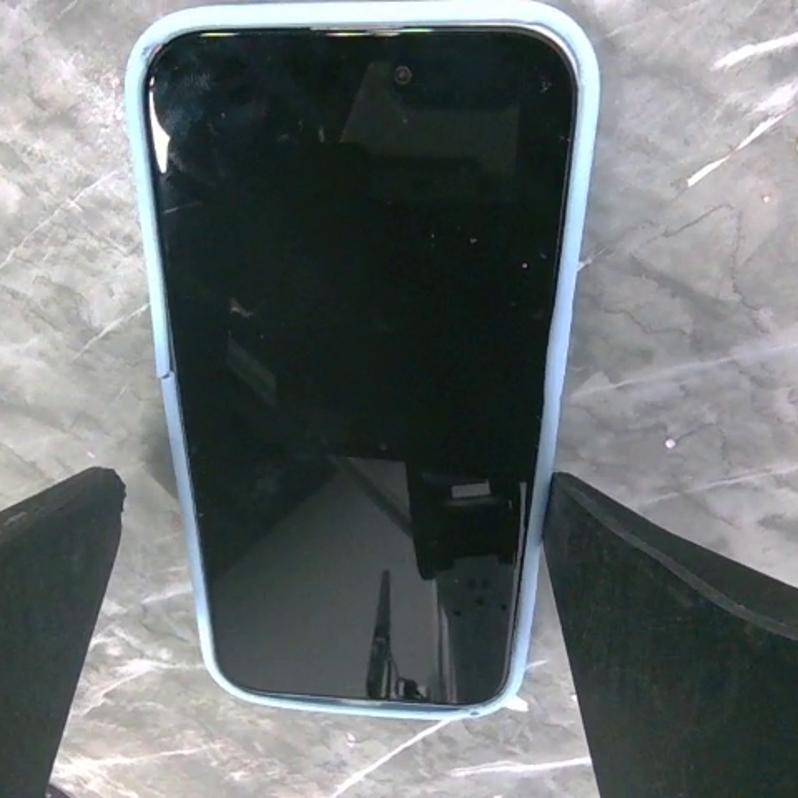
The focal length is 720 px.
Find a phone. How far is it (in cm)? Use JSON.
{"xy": [363, 133], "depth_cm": 12.2}
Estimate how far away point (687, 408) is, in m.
0.144
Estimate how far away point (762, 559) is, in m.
0.158
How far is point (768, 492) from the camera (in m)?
0.151
